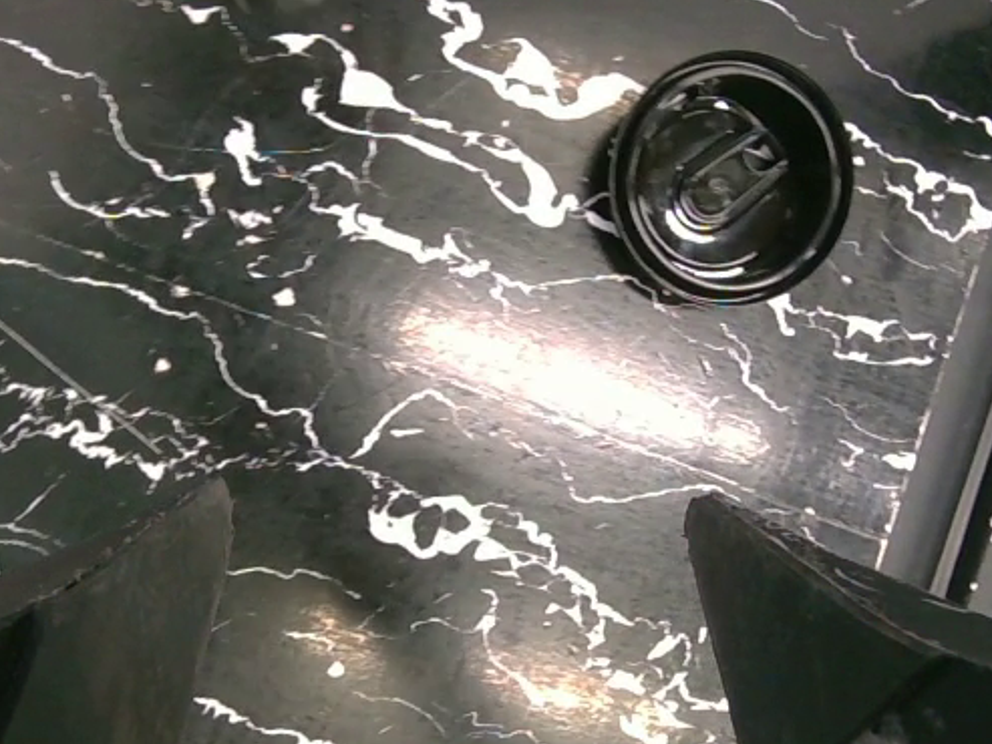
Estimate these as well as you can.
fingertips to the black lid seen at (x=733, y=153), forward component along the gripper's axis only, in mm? 180 mm
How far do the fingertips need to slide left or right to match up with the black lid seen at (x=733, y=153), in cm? Right 9.8 cm
